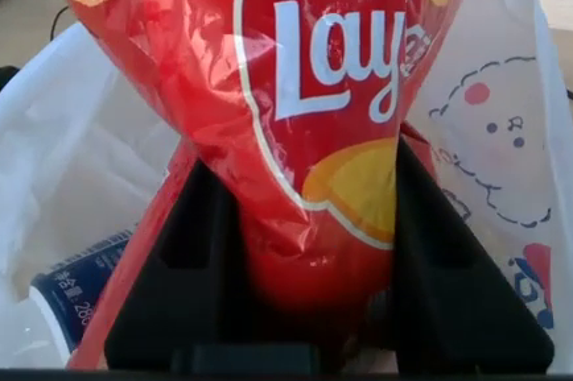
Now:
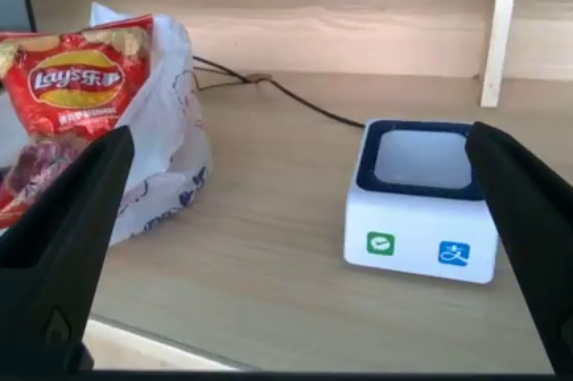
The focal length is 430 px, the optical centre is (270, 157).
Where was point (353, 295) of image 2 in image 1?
out of view
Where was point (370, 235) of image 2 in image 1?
out of view
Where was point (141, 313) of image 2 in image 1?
out of view
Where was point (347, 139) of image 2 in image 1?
out of view
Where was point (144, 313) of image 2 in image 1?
out of view
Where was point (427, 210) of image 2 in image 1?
out of view
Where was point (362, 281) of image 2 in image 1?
out of view
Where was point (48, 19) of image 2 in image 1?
out of view
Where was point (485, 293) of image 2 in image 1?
out of view
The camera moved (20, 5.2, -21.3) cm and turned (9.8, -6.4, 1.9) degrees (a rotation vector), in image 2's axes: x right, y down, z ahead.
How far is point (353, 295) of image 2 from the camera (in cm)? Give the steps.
In image 1: out of view, so can't triangulate
Depth by eye ~ 26.5 cm
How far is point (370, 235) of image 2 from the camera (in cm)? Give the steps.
In image 1: out of view, so can't triangulate
Depth by eye ~ 25.0 cm
